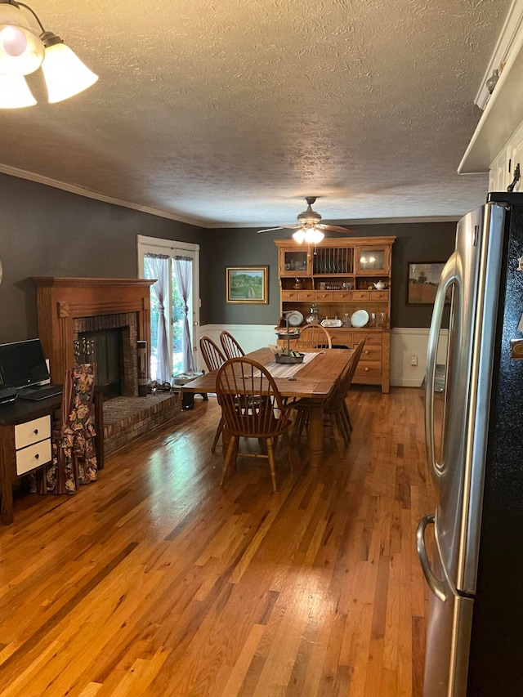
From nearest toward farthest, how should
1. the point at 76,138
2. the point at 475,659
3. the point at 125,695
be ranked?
the point at 475,659 < the point at 125,695 < the point at 76,138

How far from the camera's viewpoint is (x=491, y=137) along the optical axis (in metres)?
2.04

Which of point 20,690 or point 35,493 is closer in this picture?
point 20,690

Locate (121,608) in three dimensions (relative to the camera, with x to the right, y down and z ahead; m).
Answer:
(-0.64, 1.18, 2.42)

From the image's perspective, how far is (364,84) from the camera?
233 centimetres

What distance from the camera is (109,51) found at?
202cm

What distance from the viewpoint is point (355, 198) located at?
18.1 feet

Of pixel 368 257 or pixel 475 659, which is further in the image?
pixel 368 257

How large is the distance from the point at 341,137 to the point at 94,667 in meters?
2.96

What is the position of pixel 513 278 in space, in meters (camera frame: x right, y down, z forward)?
(0.59, -0.16, 1.24)

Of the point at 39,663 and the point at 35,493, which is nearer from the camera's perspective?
the point at 39,663

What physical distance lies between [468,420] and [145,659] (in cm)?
163

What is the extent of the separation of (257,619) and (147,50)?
7.83 feet

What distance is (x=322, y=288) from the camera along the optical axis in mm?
7723

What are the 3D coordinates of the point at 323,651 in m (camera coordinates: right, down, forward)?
(0.25, 1.22, 2.14)

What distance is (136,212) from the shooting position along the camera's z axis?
19.9ft

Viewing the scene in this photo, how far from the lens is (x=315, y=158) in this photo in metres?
3.72

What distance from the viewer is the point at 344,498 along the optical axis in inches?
144

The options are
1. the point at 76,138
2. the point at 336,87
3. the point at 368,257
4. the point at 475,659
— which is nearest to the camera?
the point at 475,659

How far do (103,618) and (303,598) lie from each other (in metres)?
0.91

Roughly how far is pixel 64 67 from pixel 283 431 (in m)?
3.00

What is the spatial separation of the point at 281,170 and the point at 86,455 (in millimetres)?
2614

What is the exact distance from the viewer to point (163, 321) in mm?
6785
